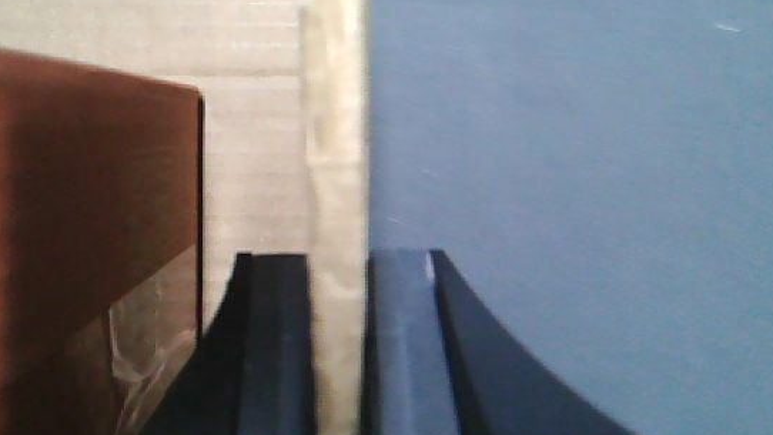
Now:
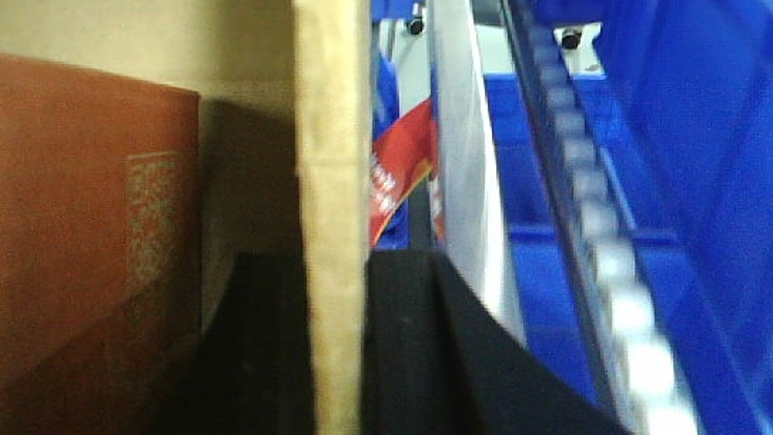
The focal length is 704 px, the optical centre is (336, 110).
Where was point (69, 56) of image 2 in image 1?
[72, 52]
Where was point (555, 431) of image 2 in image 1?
on the gripper
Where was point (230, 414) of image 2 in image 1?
on the gripper
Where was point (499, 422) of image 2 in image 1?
on the gripper
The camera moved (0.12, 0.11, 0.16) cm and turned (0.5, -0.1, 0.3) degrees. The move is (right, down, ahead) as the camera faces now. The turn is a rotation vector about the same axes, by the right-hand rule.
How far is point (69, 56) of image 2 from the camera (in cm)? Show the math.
In image 1: (72, 52)
Lens distortion: small
With the camera's turn undone = (72, 52) rotated by (-0.5, 0.1, -0.3) degrees = (73, 60)
Shift in x = 73 - 69 = 4 px, too small to triangulate
Depth ~ 26.7 cm
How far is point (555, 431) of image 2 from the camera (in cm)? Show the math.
In image 1: it moves with the camera, so can't triangulate
Depth ~ 6.8 cm
